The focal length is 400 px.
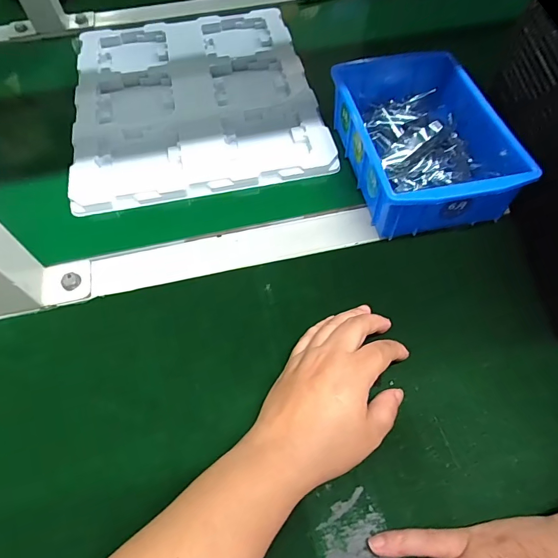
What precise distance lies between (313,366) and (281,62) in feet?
1.368

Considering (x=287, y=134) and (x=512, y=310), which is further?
(x=287, y=134)

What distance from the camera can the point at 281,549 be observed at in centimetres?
25.4

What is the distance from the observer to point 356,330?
0.289 m

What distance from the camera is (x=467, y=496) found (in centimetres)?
27.0

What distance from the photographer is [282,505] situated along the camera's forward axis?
22.5 cm

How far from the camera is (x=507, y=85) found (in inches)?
16.20

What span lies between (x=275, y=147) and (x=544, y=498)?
0.388 m

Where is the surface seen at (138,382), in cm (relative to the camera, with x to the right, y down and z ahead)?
(-11.0, 8.1, 31.4)

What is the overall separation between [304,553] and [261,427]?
8.5 cm

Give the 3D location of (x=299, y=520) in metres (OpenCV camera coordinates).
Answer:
(0.014, 0.158, 0.262)

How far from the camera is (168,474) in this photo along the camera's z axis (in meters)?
0.278

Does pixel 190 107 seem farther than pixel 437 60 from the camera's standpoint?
Yes

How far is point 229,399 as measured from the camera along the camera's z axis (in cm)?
31.0

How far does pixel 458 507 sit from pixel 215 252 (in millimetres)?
275

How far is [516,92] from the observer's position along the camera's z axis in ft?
1.309

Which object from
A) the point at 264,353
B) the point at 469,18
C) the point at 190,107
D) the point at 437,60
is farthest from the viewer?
the point at 469,18

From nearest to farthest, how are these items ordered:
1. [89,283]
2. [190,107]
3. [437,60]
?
[89,283] → [437,60] → [190,107]

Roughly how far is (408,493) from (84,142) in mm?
462

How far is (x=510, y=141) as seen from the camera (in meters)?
0.360

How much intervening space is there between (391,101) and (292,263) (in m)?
0.235

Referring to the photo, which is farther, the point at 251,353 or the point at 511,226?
the point at 511,226

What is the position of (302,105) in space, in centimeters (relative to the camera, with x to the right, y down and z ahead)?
(2.7, -20.4, 47.1)
